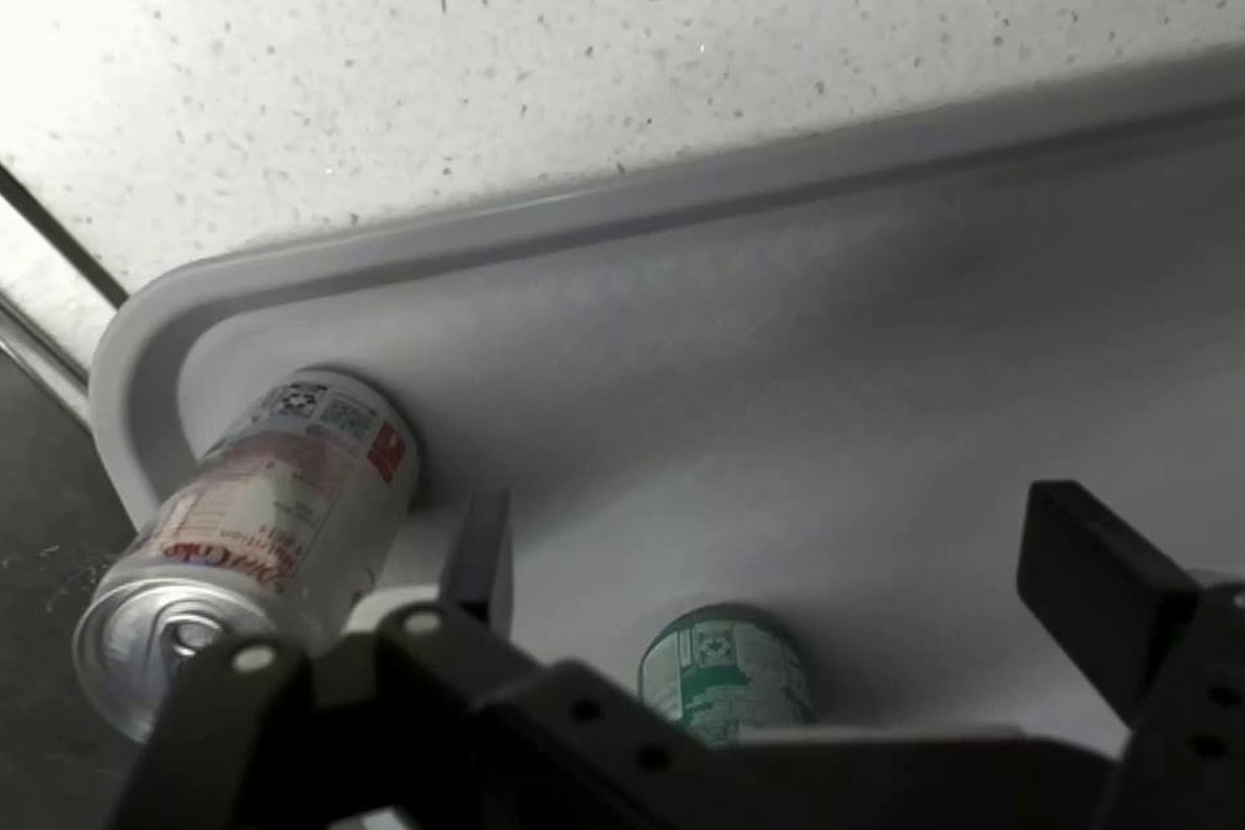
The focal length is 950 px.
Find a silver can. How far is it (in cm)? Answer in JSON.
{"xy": [268, 507], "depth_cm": 22.2}
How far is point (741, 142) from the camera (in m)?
0.259
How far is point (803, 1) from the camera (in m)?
0.242
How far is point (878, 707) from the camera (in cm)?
34.3
